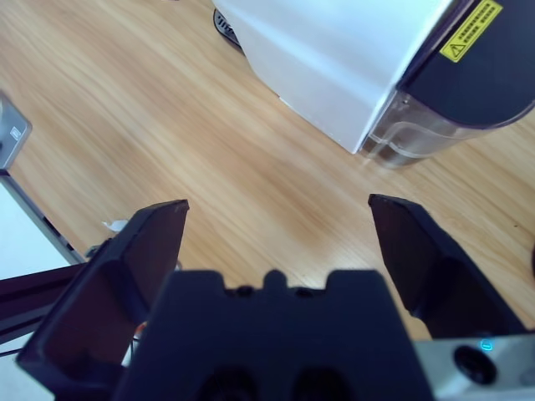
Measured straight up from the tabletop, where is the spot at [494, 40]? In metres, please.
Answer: 0.166
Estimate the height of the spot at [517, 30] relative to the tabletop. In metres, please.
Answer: 0.166
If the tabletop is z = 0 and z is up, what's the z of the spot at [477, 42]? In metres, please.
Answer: 0.166
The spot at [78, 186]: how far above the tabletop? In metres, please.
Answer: 0.000
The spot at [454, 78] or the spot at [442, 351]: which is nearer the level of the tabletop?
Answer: spot at [454, 78]
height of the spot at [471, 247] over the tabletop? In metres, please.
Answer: 0.000
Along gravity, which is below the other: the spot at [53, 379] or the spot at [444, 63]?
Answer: spot at [444, 63]
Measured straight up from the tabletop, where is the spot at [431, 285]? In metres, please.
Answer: 0.240
